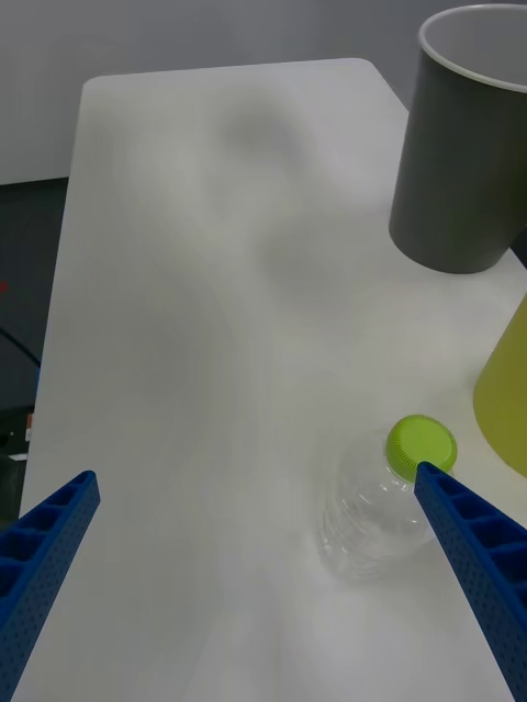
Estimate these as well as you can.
(1) The point at (78, 677) and the point at (327, 142): which one is nearer to the camera?
Solution: The point at (78, 677) is the nearer one.
(2) Determine whether the point at (338, 686) or the point at (368, 23) is closer to the camera.
Solution: Going with the point at (338, 686).
(3) Which one's further back, the point at (370, 182) or the point at (357, 29)?
Solution: That's the point at (357, 29).
